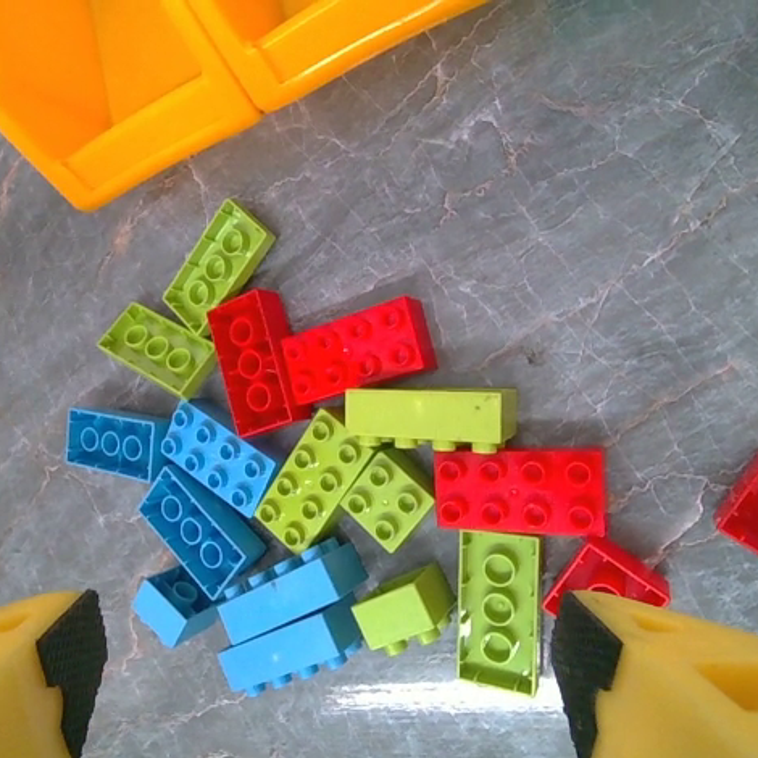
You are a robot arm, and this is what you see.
Operator: In the photo, does the lime green brick at pixel [499, 587] need to be moved right or left to come in line with the stationary gripper? Return JSON.
Robot: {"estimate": "left"}
Operator: To get to the lime green brick at pixel [499, 587], must the blue brick at pixel [315, 579] move right or left in the picture? Return JSON.
Robot: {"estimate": "right"}
